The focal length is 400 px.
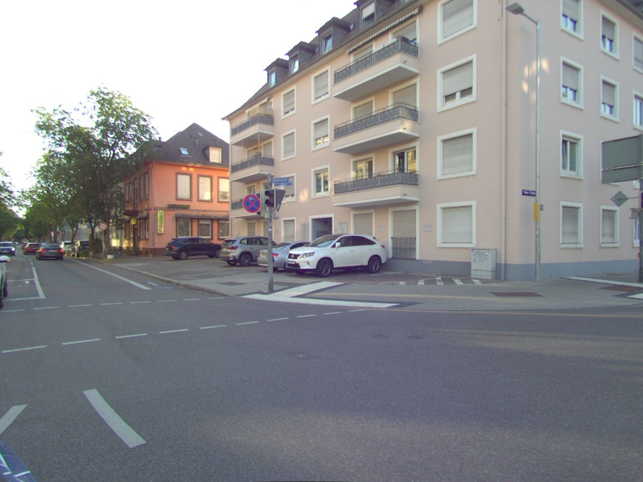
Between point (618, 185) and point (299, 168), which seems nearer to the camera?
point (618, 185)

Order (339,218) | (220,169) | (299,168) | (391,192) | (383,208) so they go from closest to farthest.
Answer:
(391,192)
(383,208)
(339,218)
(299,168)
(220,169)

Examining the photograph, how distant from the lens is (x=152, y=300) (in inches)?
430

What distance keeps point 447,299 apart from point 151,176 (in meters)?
30.9

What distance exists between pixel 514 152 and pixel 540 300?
18.6ft

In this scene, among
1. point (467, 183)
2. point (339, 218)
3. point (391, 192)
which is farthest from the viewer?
point (339, 218)

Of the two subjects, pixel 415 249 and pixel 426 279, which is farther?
pixel 415 249

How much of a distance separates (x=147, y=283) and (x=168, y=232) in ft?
68.7

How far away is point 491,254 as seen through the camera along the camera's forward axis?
14.3m

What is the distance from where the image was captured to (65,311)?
28.0ft

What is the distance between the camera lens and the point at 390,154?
1847 cm

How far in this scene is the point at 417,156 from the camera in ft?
56.4

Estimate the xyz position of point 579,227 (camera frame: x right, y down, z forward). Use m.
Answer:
(10.11, -0.54, 16.11)

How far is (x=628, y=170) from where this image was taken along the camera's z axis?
48.6ft

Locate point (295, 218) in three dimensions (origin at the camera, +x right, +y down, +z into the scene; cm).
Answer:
(-159, -137, 2473)

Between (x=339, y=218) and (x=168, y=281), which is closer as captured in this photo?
(x=168, y=281)

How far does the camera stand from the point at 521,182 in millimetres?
13801

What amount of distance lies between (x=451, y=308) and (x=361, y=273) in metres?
7.86

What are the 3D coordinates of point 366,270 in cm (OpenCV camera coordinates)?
(193, 123, 1731)

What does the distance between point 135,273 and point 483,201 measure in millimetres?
17186

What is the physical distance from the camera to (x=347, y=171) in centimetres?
2077

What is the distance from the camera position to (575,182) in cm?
1580

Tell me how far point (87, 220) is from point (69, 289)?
30.5 metres
